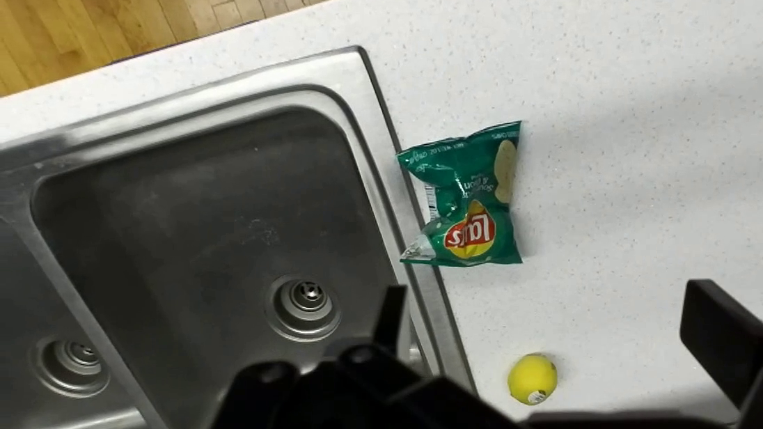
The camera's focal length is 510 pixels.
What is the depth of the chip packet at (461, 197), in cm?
50.2
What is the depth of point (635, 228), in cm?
56.6
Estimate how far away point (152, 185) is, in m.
0.66
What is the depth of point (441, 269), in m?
0.58
